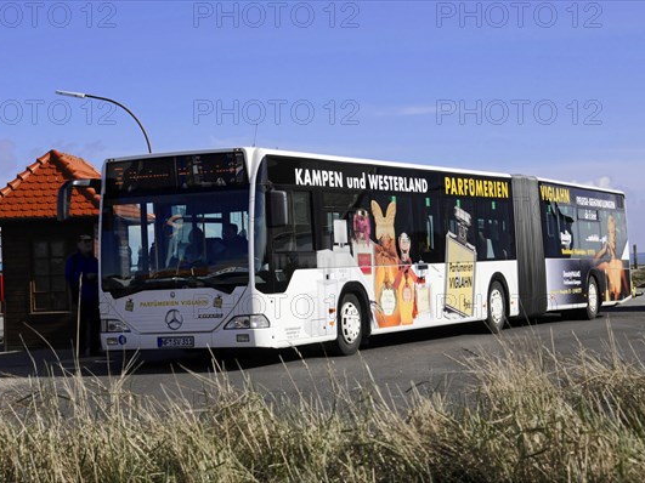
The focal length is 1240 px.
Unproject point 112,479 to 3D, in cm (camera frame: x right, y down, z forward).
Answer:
(-112, 127, 659)

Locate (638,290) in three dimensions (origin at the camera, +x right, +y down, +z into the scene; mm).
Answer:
(11794, 1837, 46319)

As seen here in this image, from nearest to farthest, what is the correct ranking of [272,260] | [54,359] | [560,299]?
[272,260] < [54,359] < [560,299]

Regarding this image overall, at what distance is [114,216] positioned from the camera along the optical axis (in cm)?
1627

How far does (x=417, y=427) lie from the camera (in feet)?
22.2

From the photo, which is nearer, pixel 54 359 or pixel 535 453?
pixel 535 453

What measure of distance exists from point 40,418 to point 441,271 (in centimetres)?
1298

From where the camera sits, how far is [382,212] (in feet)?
59.6

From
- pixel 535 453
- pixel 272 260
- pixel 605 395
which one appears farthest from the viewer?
pixel 272 260

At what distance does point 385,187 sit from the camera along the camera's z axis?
18.4m

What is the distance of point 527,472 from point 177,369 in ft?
37.8

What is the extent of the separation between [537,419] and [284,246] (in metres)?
9.44

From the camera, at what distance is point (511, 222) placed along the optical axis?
75.1 ft

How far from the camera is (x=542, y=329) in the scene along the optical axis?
22.6 metres

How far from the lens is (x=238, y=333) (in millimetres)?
15367

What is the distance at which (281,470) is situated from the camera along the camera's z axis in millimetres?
6487

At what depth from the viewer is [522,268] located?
75.5 ft

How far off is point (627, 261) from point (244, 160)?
15006 mm

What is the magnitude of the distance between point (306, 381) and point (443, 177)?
747 cm

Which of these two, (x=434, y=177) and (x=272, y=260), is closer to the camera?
(x=272, y=260)

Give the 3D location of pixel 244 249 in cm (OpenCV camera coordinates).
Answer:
(-97, 10, 1538)

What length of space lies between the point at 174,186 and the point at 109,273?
143cm

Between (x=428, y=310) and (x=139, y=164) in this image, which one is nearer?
(x=139, y=164)
